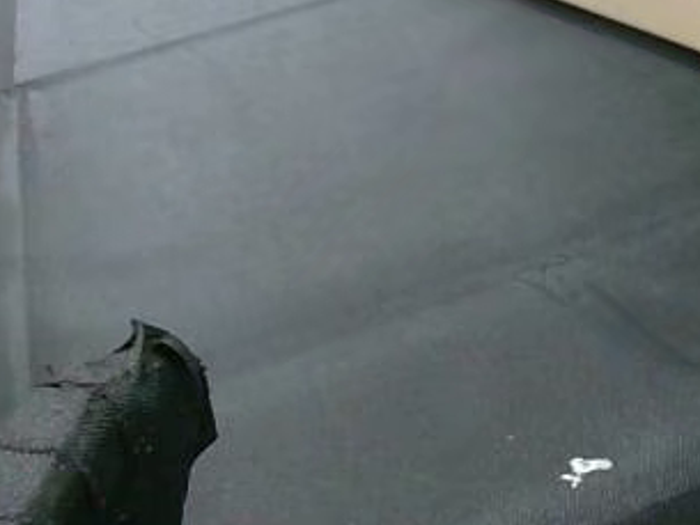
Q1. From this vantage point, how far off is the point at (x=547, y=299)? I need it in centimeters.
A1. about 20.0 centimeters

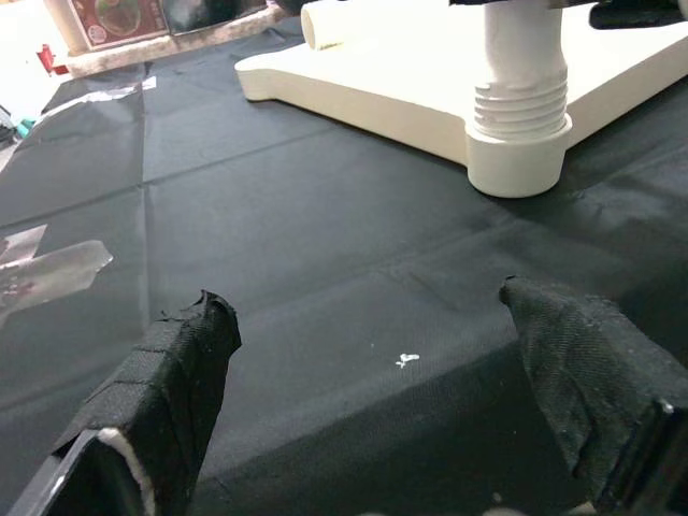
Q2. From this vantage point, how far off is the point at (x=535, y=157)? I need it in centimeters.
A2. about 22.4 centimeters

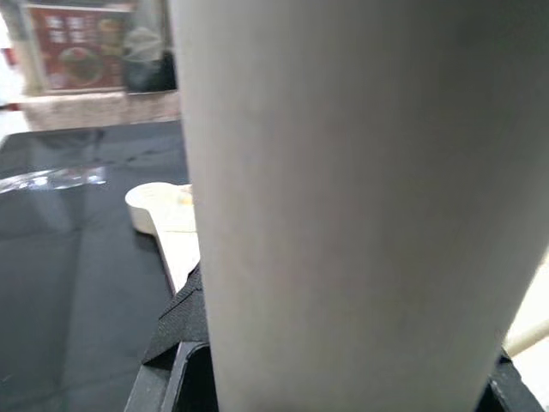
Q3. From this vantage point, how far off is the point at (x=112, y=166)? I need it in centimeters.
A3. about 46.2 centimeters

